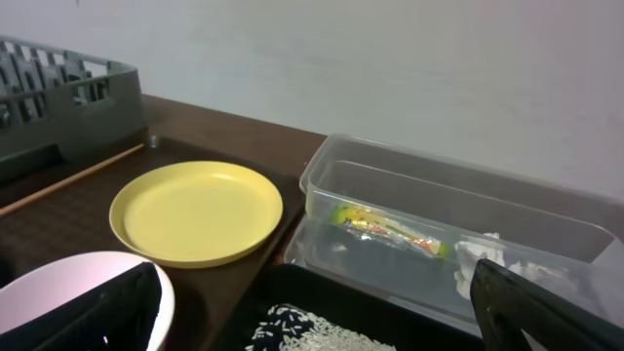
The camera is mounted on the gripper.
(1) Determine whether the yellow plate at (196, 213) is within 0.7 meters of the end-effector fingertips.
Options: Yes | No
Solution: Yes
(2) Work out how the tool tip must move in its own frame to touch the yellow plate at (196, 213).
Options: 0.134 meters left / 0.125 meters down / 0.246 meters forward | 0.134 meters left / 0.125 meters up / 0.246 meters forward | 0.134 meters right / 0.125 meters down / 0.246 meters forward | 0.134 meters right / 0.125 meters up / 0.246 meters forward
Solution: 0.134 meters left / 0.125 meters down / 0.246 meters forward
